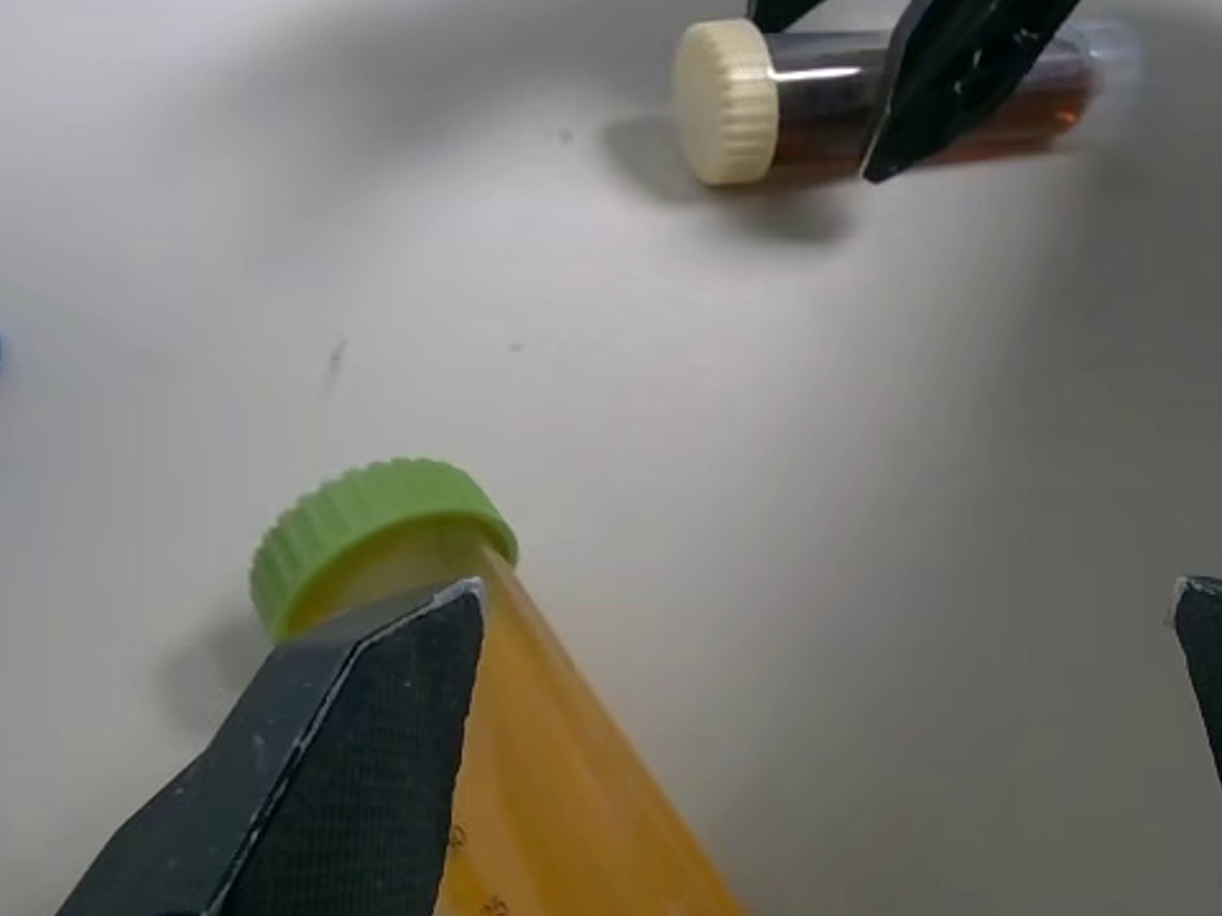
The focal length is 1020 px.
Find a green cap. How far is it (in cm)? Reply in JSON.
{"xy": [376, 498], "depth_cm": 13.2}
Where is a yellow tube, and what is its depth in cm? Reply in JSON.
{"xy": [616, 904], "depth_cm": 11.1}
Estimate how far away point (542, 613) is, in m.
0.139
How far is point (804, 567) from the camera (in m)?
0.159
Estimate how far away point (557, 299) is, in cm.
19.2
